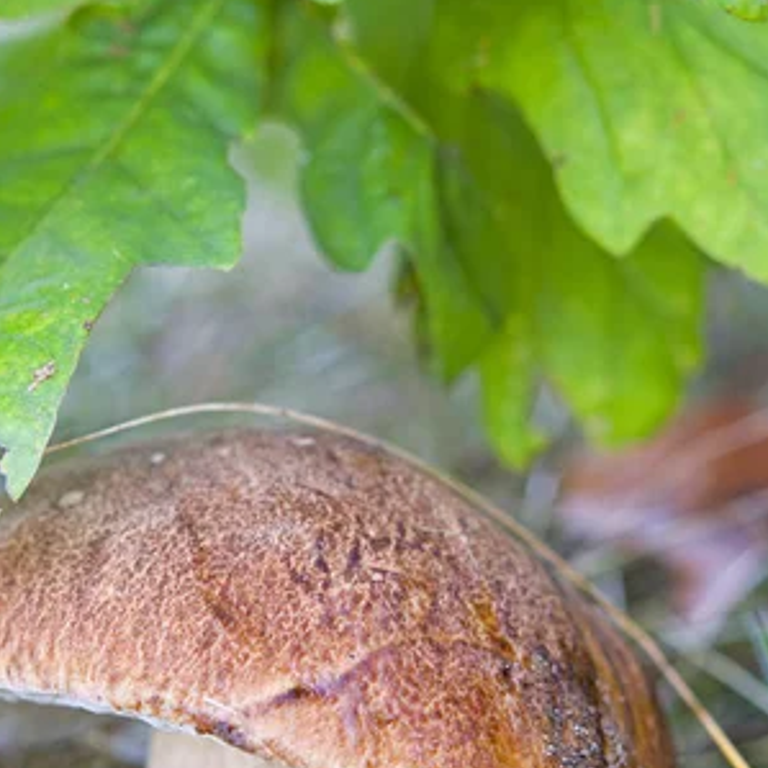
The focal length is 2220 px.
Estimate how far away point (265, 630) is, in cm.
24.7
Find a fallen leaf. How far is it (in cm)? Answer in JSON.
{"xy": [717, 489], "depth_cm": 44.3}
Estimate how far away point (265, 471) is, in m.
0.269
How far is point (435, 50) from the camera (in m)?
0.308
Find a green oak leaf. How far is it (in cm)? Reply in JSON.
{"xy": [489, 242], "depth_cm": 32.0}
